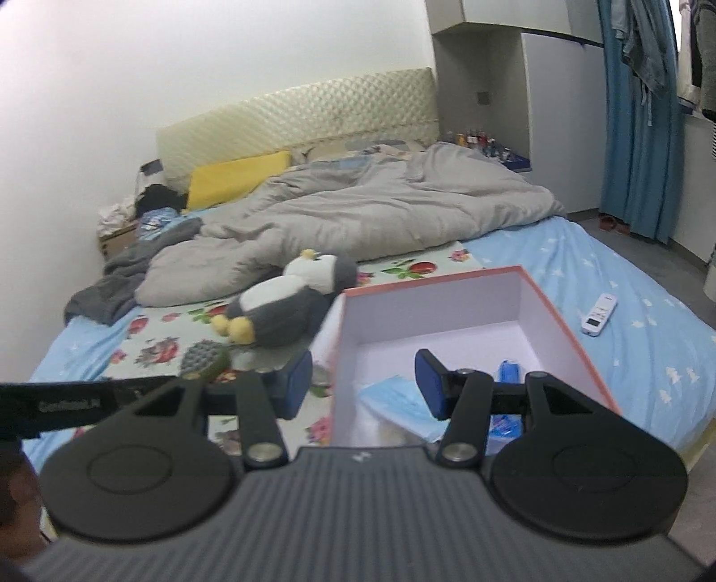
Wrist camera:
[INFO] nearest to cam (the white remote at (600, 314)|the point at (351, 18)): the white remote at (600, 314)
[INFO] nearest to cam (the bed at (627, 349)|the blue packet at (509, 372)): the blue packet
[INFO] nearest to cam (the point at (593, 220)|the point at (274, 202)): the point at (274, 202)
